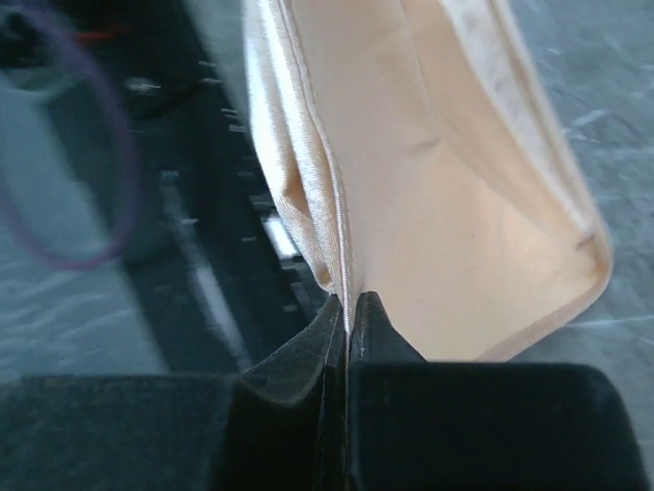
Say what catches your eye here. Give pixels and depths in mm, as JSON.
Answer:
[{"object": "napkin", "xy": [445, 205], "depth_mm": 276}]

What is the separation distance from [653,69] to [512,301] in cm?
17.4

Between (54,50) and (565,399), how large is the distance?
40.7 cm

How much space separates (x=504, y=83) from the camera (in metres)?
0.269

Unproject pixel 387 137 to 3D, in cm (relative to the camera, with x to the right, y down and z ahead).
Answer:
(3.9, -6.8, 27.8)

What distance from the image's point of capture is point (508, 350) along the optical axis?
265mm

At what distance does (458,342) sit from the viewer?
267 mm

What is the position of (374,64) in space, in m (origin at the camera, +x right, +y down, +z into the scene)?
(0.031, -0.116, 0.281)

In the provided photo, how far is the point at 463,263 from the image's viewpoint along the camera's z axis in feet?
0.892

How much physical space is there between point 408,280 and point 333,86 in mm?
129

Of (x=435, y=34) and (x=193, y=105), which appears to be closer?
(x=435, y=34)

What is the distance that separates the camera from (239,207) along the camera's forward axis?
311 millimetres

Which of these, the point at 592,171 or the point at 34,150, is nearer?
the point at 592,171

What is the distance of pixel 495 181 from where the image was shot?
0.902ft

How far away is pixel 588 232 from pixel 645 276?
0.045 meters

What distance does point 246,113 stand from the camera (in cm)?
31.5

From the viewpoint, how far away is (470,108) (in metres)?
0.274
